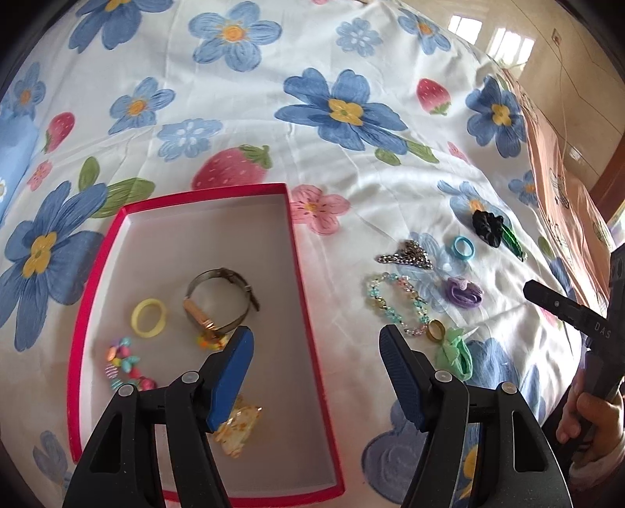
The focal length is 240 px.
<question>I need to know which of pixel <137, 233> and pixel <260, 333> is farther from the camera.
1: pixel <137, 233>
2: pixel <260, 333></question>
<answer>1: pixel <137, 233></answer>
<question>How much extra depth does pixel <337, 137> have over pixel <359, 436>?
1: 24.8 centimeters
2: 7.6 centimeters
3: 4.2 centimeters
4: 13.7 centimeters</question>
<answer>1: 24.8 centimeters</answer>
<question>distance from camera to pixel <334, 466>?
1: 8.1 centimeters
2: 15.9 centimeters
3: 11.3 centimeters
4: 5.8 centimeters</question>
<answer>3: 11.3 centimeters</answer>
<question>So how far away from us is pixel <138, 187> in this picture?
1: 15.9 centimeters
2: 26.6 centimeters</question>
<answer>2: 26.6 centimeters</answer>
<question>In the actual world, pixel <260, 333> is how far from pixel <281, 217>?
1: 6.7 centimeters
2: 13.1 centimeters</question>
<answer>2: 13.1 centimeters</answer>
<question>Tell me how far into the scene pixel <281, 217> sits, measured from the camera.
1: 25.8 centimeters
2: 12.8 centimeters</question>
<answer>1: 25.8 centimeters</answer>
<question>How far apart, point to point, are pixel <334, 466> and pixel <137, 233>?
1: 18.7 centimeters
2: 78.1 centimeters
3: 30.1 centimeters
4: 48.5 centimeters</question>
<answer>3: 30.1 centimeters</answer>
